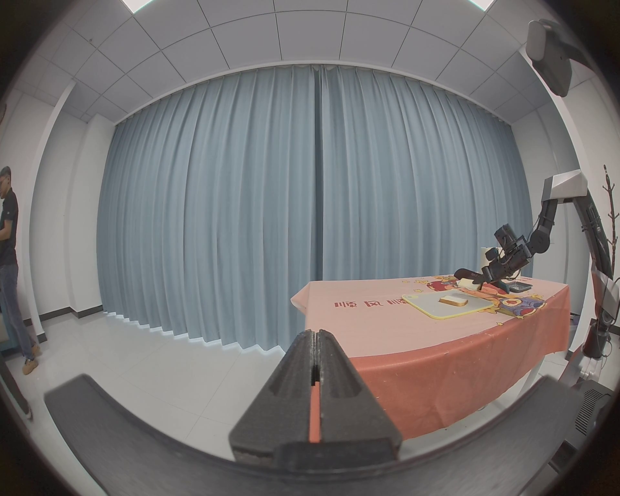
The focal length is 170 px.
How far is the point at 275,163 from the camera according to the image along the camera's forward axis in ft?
4.197

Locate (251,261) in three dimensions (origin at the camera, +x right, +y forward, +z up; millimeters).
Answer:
(-475, 1337, -123)

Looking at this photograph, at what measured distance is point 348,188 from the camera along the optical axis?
49.34 inches

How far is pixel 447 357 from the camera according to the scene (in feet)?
0.660

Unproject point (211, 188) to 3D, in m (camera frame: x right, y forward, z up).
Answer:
(-0.853, 1.300, 0.508)

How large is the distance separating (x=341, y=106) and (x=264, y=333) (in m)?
2.138

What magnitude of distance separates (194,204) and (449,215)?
2.319m

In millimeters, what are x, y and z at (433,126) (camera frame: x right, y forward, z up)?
(1274, 1248, 1234)

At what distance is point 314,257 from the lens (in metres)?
1.275

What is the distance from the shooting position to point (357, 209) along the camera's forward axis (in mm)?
1266

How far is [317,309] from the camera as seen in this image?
45.5 cm

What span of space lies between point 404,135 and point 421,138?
0.665 feet

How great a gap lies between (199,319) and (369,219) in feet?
5.753

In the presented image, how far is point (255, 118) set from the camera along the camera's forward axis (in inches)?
50.09

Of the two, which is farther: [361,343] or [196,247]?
[196,247]

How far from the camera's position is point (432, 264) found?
1278 mm

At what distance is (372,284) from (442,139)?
5.756 feet

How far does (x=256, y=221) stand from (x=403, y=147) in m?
1.458

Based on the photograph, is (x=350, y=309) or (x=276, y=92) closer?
(x=350, y=309)

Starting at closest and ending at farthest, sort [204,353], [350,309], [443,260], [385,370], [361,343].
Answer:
[385,370] → [361,343] → [350,309] → [204,353] → [443,260]

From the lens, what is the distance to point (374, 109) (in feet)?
4.166

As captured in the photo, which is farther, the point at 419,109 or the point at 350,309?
the point at 419,109

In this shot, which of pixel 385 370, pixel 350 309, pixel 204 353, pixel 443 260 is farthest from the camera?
pixel 443 260
